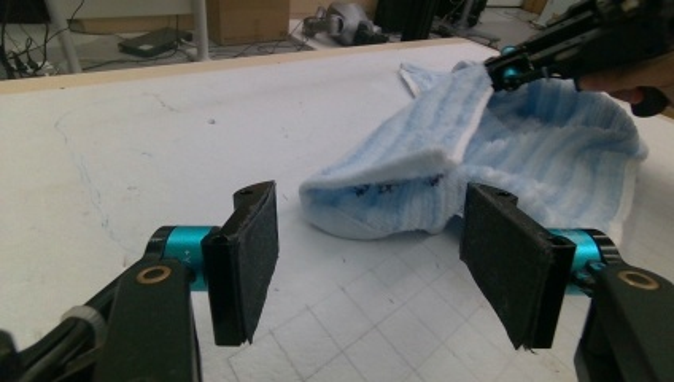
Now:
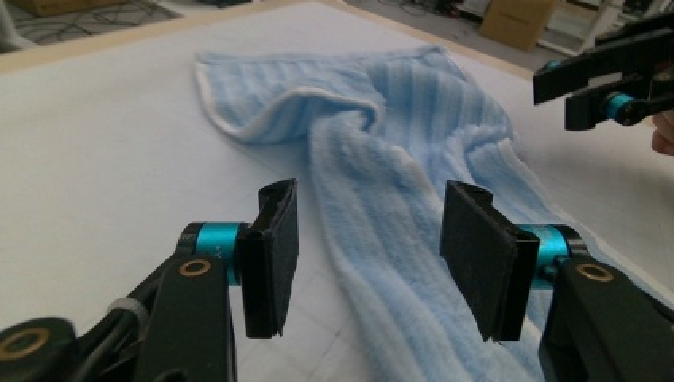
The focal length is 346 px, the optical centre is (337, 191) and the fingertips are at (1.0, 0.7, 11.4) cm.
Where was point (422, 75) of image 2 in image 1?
[568, 90]
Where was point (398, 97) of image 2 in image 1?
[544, 106]
